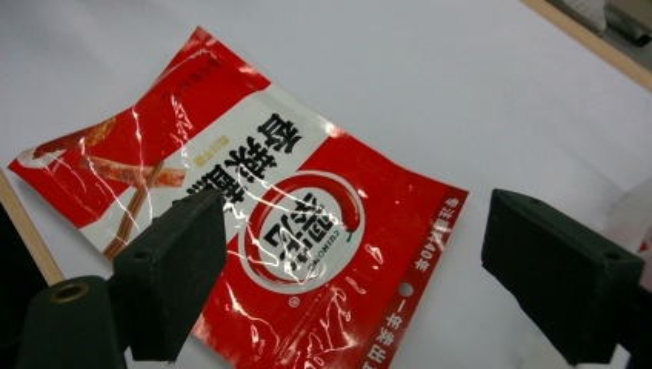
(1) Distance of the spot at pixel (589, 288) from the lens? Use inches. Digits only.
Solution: 2.5
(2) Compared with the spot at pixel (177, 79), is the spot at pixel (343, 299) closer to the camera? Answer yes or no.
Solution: yes
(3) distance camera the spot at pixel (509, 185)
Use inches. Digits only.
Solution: 9.8
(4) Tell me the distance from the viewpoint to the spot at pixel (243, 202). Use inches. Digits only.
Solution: 7.7
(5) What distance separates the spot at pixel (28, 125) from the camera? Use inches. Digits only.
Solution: 7.9
